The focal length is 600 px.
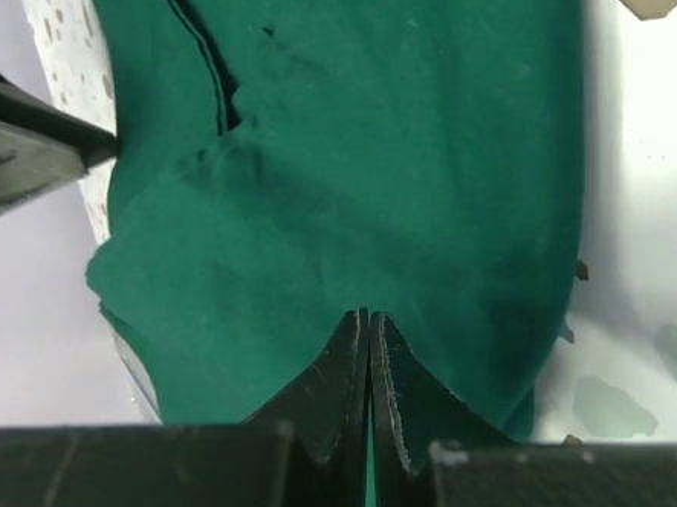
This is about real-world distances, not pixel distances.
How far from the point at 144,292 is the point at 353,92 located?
0.127 metres

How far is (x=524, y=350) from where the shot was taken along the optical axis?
0.148 m

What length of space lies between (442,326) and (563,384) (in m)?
0.036

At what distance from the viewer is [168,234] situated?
238 mm

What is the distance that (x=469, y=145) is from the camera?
140 mm

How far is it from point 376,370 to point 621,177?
6.6 cm

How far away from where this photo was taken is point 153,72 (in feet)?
0.945

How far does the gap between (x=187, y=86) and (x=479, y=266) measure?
0.173 metres

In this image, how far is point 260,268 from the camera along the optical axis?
0.677ft

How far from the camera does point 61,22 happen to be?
47.3cm

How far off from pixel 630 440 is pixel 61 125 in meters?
0.309

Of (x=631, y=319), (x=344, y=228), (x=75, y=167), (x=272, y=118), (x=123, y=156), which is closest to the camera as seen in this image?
(x=631, y=319)

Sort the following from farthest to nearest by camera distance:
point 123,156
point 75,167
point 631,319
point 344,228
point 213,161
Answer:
point 123,156
point 75,167
point 213,161
point 344,228
point 631,319

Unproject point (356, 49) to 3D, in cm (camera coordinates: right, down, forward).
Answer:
(0.5, -5.7, 16.6)

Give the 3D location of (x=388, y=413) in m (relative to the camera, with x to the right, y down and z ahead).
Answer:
(0.007, 0.022, 0.084)

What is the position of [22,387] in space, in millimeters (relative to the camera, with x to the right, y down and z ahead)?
(-411, 174, 803)

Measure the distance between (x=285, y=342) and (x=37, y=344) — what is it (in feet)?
2.300

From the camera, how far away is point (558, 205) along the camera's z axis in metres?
0.129

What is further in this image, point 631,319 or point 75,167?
point 75,167

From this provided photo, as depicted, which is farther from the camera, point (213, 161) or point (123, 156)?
point (123, 156)

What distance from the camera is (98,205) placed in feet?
2.036

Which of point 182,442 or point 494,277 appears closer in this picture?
point 182,442

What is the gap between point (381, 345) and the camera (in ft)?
0.379
